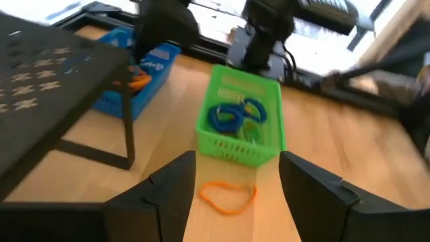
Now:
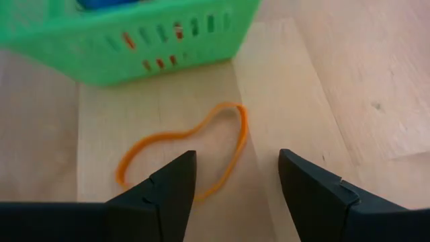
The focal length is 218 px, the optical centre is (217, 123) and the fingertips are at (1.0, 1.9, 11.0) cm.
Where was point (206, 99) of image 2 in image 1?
[241, 177]
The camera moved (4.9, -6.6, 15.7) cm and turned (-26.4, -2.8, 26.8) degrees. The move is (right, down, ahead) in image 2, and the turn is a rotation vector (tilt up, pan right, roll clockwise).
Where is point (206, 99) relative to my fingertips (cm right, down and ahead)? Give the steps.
In image 1: (241, 177)
Lens distortion: small
With the camera's turn undone = (241, 177) rotated by (26.4, 2.8, -26.8) degrees = (250, 59)
Disparity in x = 250 - 206 = 44 px
Pixels from centre = 250 - 217 = 33 px
Depth = (focal length * move right - pixels from centre * move ahead) / disparity = (218 * 4.9 - 33 * 15.7) / 44 = (1068.2 - 518.1) / 44 = 550.1 / 44 = 12.5 cm
Right of the camera = (x - centre x) * depth / focal length = (206 - 217) * 12.5 / 218 = -0.6 cm
Down from the camera = (y - centre y) * depth / focal length = (99 - 123) * 12.5 / 218 = -1.4 cm
From the fingertips = (right, down, depth) - fingertips = (-0.6, -1.4, 12.5) - (1.0, 1.9, 11.0) = (-1.6, -3.3, 1.5) cm
Would closing now pinch that exact spot? no
